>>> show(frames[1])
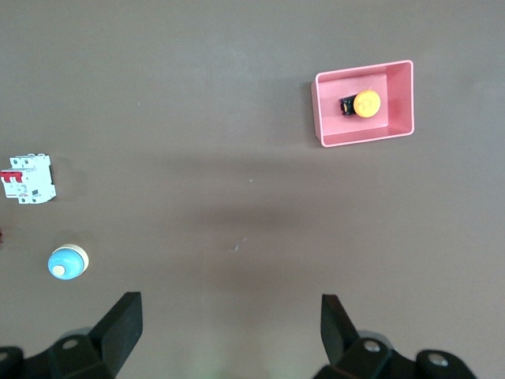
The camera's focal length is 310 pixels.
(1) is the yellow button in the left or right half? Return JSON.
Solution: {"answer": "right"}
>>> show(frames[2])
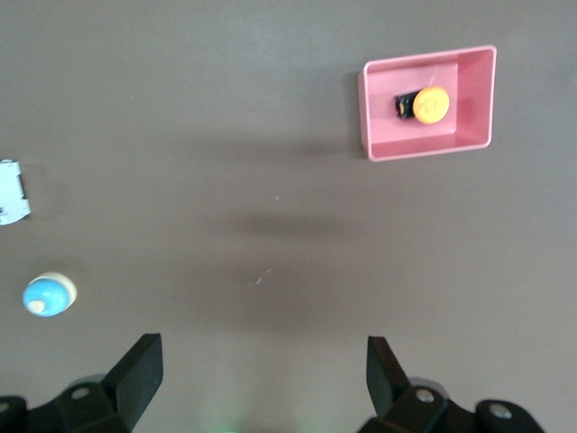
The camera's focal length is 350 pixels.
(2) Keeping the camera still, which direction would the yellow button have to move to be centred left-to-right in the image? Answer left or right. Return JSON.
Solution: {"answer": "left"}
